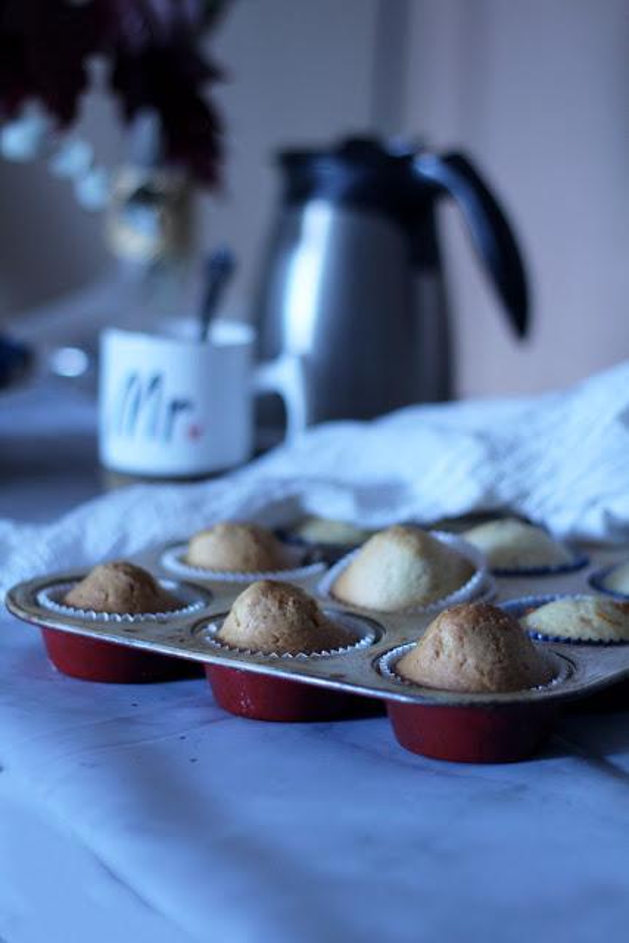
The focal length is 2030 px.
Prompt: How far does the camera sit from the baked muffin located at <475, 653>, in cm?
Response: 75.1 cm

Prompt: How long is the paper cupcake liner located at <339, 618> in actual size, in cm?
Response: 7.1 cm

Prompt: What's the spatial distance between the fluted paper liner located at <402, 650> and the baked muffin located at <475, 653>, in cm?
Response: 4.7 cm

Prompt: the stainless steel coffee carafe, width
Answer in cm.
Response: 18.3 cm

Prompt: which one is more distant the white ceramic mug or the fluted paper liner located at <402, 650>
Response: The white ceramic mug

Prompt: Please work out how wide the white ceramic mug is. Answer in cm.
Response: 11.8 cm

Prompt: How far apart, point to point, are the stainless steel coffee carafe located at <374, 274> and the white ceramic mug located at <187, 398>, in cm?
Response: 21.6 cm

Prompt: Compute the real length of the fluted paper liner located at <402, 650>. Answer in cm.
Response: 7.1 cm

